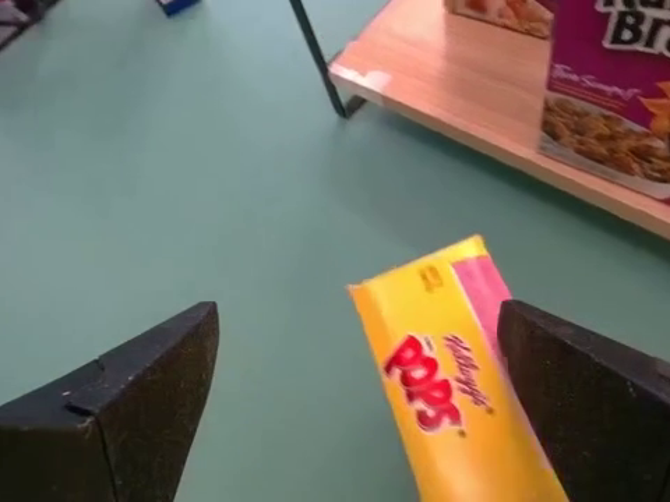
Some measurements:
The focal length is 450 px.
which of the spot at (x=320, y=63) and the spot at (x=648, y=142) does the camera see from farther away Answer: spot at (x=320, y=63)
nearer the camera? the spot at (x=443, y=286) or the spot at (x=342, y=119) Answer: spot at (x=443, y=286)
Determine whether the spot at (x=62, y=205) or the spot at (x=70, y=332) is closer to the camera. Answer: spot at (x=70, y=332)
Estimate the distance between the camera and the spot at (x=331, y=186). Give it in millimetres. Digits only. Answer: 311
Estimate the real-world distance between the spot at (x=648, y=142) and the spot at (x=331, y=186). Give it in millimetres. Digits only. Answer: 183
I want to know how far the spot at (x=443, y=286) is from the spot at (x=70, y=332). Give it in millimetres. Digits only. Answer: 294
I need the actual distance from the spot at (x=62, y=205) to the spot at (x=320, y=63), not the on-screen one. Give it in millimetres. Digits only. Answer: 255
